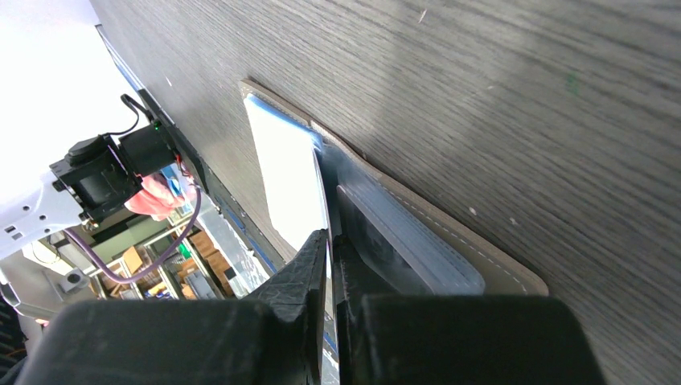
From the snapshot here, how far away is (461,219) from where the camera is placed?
0.101 metres

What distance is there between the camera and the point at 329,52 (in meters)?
0.111

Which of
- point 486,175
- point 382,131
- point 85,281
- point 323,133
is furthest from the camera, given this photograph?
point 85,281

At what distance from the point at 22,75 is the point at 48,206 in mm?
358

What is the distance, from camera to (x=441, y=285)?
94 millimetres

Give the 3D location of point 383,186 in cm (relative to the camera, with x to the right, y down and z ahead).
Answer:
(1.4, -0.2, 11.4)

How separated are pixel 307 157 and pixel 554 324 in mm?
120

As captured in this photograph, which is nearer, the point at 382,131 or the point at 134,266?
the point at 382,131

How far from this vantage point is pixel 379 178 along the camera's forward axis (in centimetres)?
11.6

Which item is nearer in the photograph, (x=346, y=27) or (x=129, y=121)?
(x=346, y=27)

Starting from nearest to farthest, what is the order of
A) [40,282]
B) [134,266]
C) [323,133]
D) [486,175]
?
[486,175] → [323,133] → [40,282] → [134,266]

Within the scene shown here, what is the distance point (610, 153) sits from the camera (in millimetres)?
61

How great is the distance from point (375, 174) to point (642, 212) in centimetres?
7.0

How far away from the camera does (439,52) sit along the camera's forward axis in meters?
0.079

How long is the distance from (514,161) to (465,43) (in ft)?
0.090

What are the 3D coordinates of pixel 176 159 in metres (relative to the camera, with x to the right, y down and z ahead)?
(-0.234, -0.047, 0.492)

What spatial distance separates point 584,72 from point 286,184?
13.8 centimetres

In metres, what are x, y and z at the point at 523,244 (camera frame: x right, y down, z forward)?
(0.046, 0.013, 0.087)

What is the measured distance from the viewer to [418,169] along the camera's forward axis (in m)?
0.105

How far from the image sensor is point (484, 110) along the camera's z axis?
0.251 ft

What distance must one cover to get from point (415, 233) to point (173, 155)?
0.471 metres

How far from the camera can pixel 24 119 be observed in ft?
2.068

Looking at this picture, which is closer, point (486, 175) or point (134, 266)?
point (486, 175)
